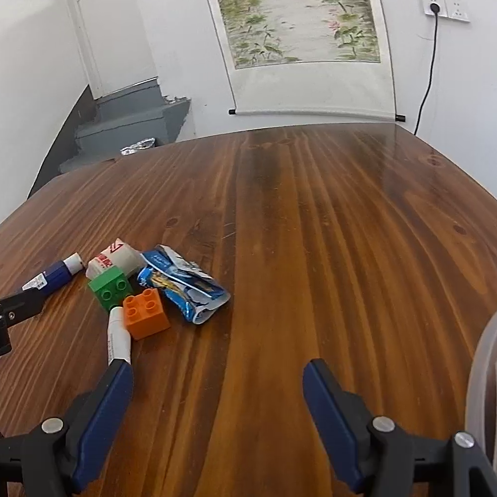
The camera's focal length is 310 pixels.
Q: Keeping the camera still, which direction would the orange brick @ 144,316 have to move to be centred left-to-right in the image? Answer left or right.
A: right
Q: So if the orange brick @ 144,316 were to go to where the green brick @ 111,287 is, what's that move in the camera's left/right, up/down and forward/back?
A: left: 0.036 m; up: 0.022 m; forward: 0.025 m
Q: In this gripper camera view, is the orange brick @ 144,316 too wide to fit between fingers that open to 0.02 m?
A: yes
